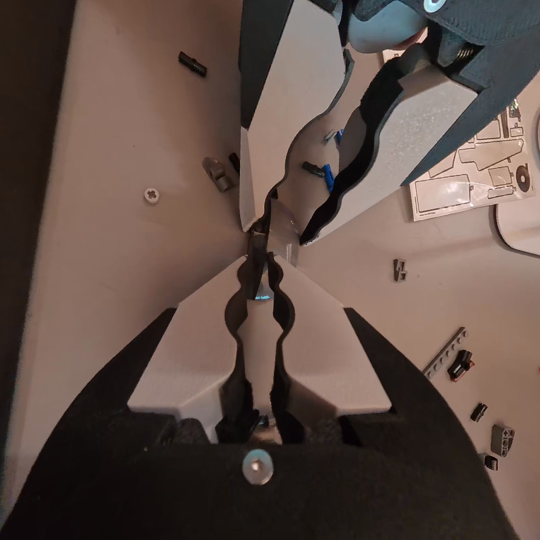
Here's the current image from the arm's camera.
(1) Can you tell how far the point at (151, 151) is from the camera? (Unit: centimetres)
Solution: about 15.1 cm
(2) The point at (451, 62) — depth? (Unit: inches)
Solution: about 3.6 in
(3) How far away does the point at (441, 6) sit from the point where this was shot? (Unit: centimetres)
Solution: about 7.9 cm
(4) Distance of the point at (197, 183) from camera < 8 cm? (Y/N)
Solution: N
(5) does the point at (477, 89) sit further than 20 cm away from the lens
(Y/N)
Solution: N
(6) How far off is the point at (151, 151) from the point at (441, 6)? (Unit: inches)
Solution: about 5.3 in
